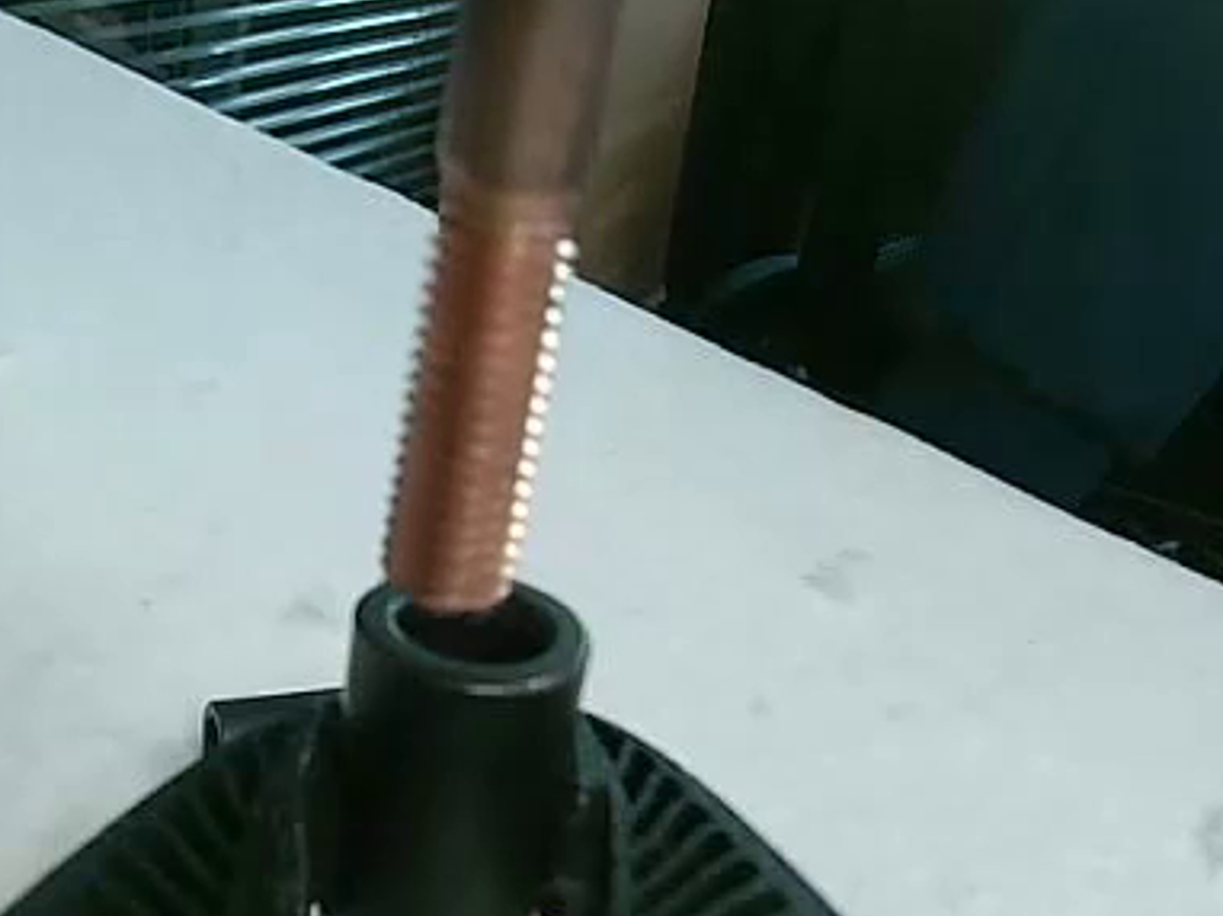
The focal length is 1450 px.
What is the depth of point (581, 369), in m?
0.460
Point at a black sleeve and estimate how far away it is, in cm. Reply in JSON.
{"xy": [449, 834], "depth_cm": 11.8}
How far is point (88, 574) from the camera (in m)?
0.335
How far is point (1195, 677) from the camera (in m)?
0.377
